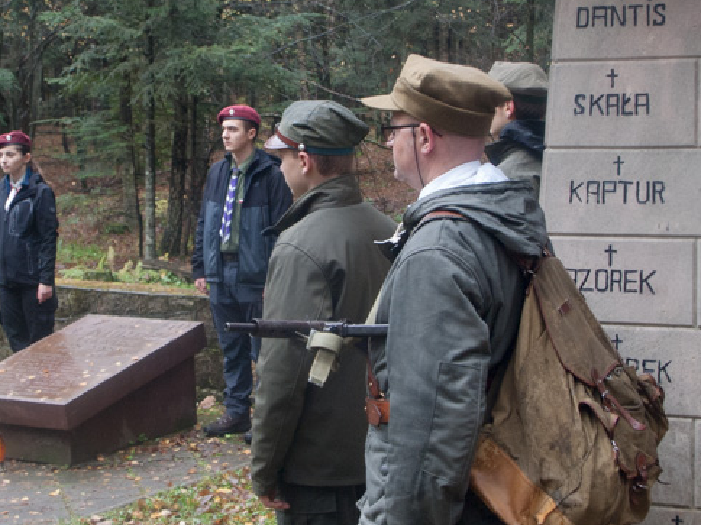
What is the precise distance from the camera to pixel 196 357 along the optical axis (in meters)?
9.47

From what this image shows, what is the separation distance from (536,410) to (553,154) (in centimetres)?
104

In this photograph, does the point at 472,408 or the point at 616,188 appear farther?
the point at 616,188

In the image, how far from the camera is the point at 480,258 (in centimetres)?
282

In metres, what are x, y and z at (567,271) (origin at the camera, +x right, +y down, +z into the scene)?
(0.55, 0.02, 3.37)

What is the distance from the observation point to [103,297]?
32.1 ft

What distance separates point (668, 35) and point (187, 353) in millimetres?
5618

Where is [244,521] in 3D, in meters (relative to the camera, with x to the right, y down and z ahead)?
(-0.54, 1.32, 6.73)

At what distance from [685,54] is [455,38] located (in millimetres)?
18644

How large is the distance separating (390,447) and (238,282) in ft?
18.0

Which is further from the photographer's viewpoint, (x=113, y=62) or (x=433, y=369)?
(x=113, y=62)

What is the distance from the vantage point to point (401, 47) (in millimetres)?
19747

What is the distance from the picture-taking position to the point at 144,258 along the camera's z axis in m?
17.5

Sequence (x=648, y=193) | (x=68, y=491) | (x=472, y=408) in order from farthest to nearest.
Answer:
(x=68, y=491)
(x=648, y=193)
(x=472, y=408)

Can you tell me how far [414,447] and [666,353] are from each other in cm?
104

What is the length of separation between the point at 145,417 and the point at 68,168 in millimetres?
20619

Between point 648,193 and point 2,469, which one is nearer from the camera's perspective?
point 648,193

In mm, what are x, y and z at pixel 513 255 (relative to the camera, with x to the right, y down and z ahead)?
(355, -17, 2874)

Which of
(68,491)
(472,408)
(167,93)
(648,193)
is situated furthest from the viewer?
(167,93)

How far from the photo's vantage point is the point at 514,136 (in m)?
5.23

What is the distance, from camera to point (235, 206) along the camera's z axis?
817cm

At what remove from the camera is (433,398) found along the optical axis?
2.74 meters

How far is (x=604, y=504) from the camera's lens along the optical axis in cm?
275
